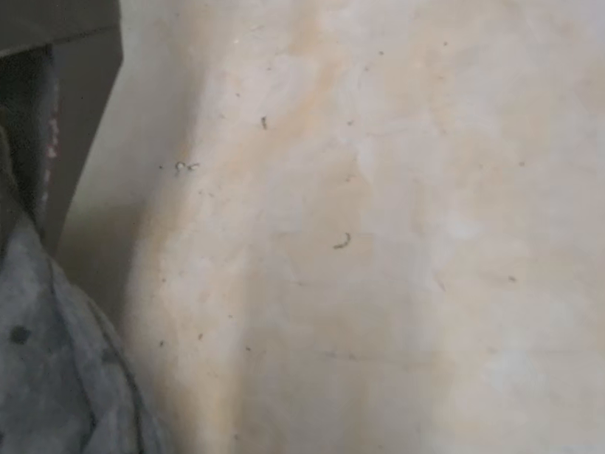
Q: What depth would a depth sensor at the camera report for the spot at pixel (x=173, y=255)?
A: 158 millimetres from the camera.
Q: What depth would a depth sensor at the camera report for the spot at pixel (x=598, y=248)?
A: 114 millimetres from the camera.
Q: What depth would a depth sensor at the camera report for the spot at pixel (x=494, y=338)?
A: 115 millimetres from the camera.
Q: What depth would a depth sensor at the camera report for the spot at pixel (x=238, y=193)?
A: 155 millimetres from the camera.
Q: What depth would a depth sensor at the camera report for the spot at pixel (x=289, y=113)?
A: 157 millimetres from the camera.
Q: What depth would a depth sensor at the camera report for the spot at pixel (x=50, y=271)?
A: 101 millimetres from the camera.
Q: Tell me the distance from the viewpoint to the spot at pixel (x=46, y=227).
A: Close to 106 millimetres.
